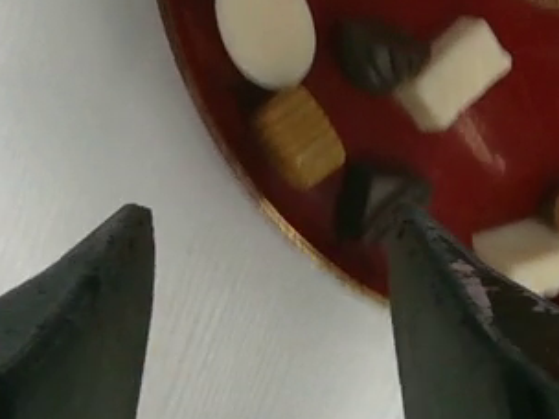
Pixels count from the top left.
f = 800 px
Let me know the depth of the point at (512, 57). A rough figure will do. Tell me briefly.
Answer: Looks like 27 centimeters.
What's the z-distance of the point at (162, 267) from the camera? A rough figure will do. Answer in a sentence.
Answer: It's roughly 26 centimeters from the lens.
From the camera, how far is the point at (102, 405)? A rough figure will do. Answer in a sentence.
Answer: I'd say 10 centimeters.
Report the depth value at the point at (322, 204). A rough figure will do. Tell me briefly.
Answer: 26 centimeters or so.
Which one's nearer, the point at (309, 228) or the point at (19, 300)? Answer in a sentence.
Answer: I'd say the point at (19, 300).
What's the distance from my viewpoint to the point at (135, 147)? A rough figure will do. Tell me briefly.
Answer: Somewhere near 24 centimeters.
